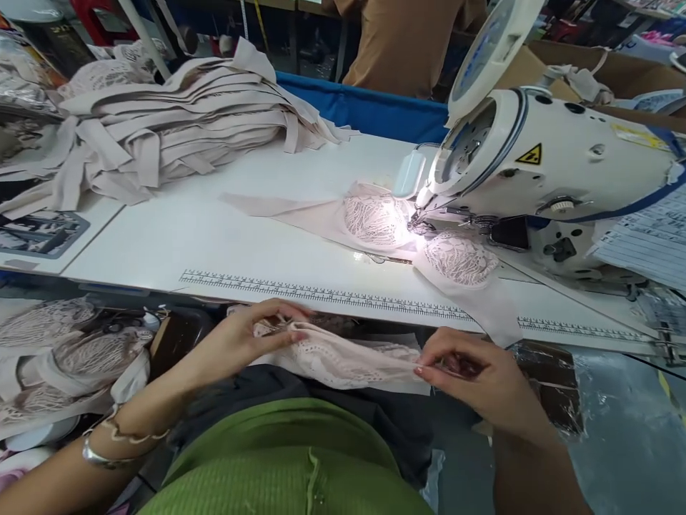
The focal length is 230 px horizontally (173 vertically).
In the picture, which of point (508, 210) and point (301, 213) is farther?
point (301, 213)

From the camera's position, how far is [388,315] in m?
0.320

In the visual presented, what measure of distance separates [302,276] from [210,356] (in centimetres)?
16.2

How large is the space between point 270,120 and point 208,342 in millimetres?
473

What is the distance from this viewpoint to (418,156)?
0.276 m

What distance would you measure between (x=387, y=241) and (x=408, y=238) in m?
0.042

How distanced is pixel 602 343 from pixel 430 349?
1.192ft

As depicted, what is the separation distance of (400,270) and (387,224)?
10.2 cm

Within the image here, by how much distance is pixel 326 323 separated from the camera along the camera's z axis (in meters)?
0.423

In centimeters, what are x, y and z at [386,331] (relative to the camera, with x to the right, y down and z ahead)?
(8.4, 18.8, 43.2)

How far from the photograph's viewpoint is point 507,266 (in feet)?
1.298

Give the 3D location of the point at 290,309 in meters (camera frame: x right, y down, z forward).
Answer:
(-0.062, 0.080, 0.264)

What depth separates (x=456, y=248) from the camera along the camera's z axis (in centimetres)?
35.6

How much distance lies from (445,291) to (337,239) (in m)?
0.190

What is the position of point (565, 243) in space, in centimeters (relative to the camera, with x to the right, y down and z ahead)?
(35.8, -3.0, 36.3)

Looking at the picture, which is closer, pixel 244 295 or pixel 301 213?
pixel 244 295

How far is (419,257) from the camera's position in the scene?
353mm

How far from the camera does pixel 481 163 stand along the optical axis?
0.189 m

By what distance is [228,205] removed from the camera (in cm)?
36.4

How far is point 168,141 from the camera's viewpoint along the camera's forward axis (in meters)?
0.334
